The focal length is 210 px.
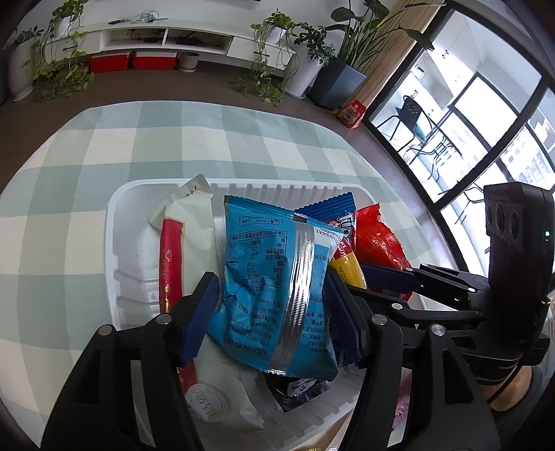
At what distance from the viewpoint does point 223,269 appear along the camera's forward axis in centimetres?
14.4

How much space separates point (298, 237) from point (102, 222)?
0.173 m

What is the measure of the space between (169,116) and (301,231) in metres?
0.258

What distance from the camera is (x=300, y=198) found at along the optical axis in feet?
0.800

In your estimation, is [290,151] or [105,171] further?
[290,151]

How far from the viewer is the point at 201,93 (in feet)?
4.709

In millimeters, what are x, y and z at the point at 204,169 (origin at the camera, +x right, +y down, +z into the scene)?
(-78, -61, 233)

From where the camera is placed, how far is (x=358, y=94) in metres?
2.177

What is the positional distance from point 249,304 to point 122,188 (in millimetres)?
133

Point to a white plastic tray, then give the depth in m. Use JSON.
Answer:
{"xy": [114, 222], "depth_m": 0.126}

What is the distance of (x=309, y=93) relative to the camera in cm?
217.2

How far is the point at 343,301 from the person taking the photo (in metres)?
0.089

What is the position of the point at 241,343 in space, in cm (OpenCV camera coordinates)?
(-1.7, 6.8, 10.6)

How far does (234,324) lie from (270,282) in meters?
0.033

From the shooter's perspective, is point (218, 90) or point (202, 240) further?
point (218, 90)

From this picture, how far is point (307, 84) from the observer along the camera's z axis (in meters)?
1.965

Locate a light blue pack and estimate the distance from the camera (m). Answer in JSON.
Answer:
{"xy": [274, 278], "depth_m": 0.117}

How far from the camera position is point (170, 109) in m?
0.259

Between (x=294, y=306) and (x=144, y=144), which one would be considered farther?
(x=144, y=144)
